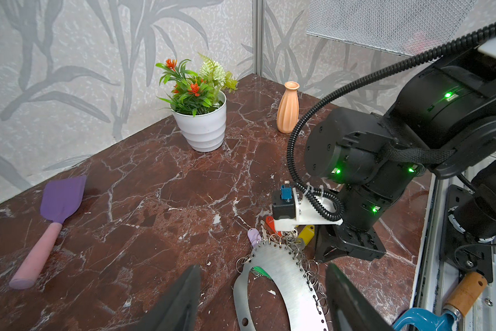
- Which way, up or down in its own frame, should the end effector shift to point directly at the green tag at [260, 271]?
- It's down.
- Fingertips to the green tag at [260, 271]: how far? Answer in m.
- Something like 0.247 m.
